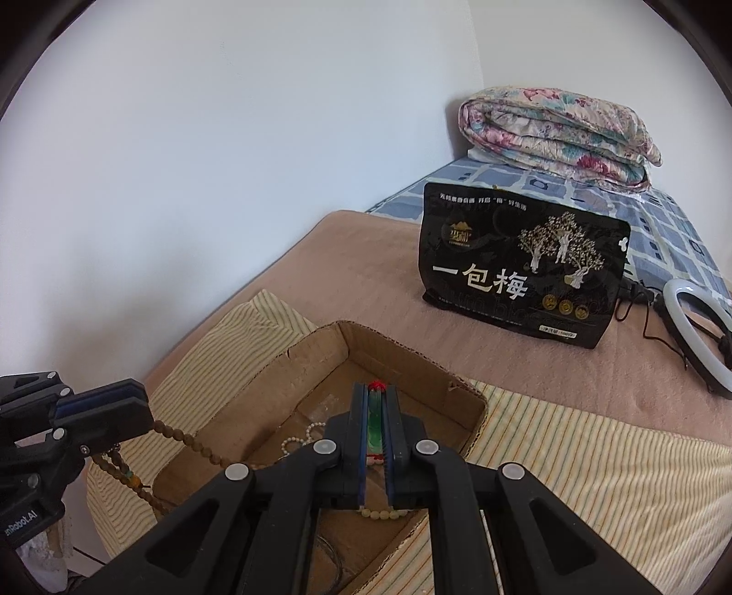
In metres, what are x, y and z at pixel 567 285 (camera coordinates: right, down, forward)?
(0.206, -0.033, 0.239)

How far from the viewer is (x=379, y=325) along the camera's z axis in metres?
0.343

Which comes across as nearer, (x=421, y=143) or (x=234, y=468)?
(x=234, y=468)

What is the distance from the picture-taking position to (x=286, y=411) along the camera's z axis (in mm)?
260

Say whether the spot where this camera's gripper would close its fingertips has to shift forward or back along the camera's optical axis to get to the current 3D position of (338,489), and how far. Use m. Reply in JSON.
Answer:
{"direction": "back", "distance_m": 0.064}

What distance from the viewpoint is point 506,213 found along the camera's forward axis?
0.251 meters

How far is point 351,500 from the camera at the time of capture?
0.064m

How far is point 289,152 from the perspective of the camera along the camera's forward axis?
17.36 inches

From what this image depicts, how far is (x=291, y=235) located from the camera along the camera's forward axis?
51.9 centimetres

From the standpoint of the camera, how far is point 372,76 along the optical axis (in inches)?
19.31

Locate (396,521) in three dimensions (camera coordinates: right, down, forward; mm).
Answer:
(22, 159, 178)

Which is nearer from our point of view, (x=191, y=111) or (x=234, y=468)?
(x=234, y=468)

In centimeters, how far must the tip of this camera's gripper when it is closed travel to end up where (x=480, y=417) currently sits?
9.9

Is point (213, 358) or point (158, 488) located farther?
point (213, 358)

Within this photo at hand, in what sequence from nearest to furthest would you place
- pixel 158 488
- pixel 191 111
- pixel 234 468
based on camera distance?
pixel 234 468, pixel 158 488, pixel 191 111

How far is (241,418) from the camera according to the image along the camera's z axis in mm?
225

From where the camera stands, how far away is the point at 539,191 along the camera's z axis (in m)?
0.613

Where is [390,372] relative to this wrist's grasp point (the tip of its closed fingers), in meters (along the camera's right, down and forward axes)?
(0.020, 0.016, 0.133)

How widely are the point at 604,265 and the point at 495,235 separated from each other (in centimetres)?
12.5

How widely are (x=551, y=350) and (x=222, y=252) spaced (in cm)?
49.8

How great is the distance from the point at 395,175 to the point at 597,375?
67.4cm

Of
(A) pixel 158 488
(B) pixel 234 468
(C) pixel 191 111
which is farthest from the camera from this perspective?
(C) pixel 191 111

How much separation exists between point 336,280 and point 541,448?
35.0 cm

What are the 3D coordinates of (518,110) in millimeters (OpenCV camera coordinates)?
(484, -669, 631)

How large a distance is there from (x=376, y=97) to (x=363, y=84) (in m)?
0.055

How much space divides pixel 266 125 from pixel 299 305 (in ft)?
1.062

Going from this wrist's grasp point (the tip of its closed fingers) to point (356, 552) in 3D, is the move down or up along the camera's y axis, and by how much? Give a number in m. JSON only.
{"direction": "down", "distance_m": 0.145}
